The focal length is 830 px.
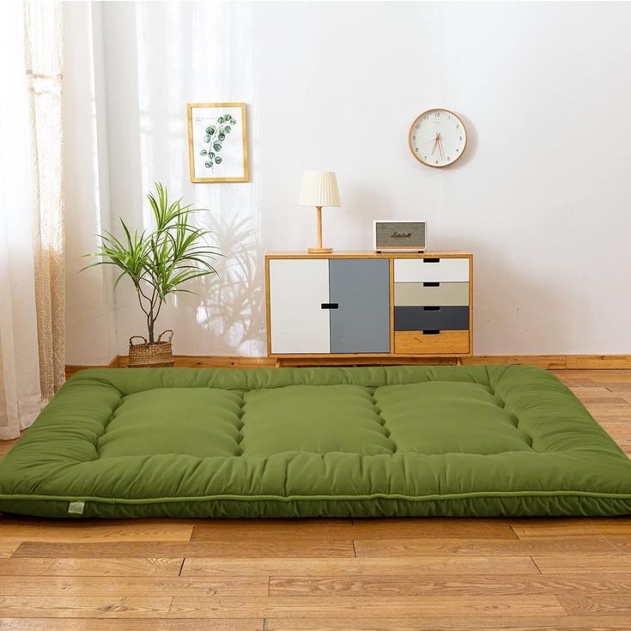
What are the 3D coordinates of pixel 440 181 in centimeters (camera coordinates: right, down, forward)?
(72, -77, 480)

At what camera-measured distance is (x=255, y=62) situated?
4734 millimetres

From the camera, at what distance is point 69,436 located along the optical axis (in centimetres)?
276

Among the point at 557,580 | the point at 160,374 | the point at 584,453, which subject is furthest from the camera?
the point at 160,374

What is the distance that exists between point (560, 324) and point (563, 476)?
2.55 meters

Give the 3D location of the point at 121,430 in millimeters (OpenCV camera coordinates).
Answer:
(-654, 388, 2809)

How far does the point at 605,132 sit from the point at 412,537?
3.18m

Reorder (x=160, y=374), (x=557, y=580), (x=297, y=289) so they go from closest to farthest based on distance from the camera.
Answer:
(x=557, y=580)
(x=160, y=374)
(x=297, y=289)

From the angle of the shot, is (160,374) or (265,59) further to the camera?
(265,59)

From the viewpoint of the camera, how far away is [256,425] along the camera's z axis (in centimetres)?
286

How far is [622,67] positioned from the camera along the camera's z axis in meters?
4.65

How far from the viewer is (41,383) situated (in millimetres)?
3895

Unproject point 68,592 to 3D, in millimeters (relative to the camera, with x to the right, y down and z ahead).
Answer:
(-614, 688, 2068)

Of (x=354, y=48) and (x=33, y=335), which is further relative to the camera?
(x=354, y=48)

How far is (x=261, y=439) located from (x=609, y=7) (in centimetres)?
336

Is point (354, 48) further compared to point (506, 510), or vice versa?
point (354, 48)

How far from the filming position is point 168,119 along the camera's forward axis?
4805 millimetres

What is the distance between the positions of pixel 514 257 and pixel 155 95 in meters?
2.27

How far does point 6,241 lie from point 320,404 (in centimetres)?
155

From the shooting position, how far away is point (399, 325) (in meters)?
4.50

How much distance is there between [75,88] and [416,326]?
226cm

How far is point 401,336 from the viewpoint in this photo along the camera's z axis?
14.8ft

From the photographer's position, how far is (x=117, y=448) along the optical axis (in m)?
2.68
